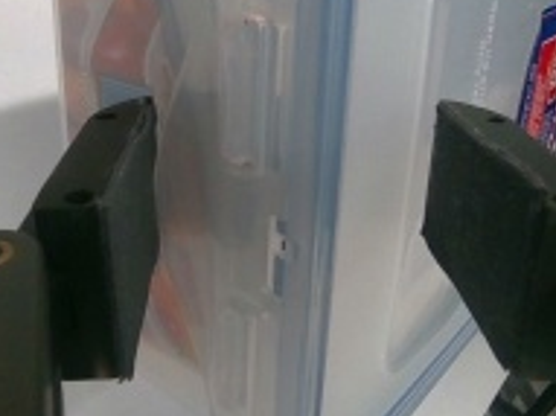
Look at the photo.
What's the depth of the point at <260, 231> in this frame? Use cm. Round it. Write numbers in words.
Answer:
eleven centimetres
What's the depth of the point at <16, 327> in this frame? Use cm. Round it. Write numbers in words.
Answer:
six centimetres
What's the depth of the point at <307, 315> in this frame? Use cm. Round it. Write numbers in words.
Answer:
eleven centimetres
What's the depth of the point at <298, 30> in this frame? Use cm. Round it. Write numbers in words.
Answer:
nine centimetres
